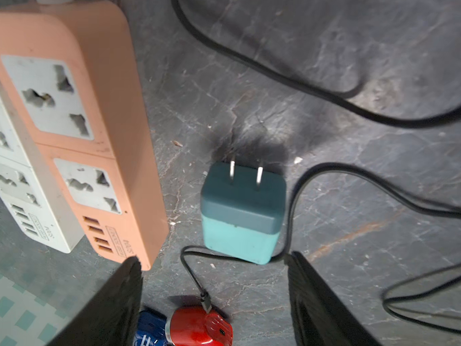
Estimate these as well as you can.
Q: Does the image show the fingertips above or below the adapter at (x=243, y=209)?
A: In the image, the fingertips are below the adapter at (x=243, y=209).
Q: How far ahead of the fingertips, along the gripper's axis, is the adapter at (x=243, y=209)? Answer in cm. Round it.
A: Along the tool axis, the adapter at (x=243, y=209) sits beyond the tool tip by 2 centimetres.
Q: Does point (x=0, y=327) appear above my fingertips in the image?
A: No.
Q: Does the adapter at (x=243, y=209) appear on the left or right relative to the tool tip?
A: The lateral correction needed for the adapter at (x=243, y=209) is to the right.
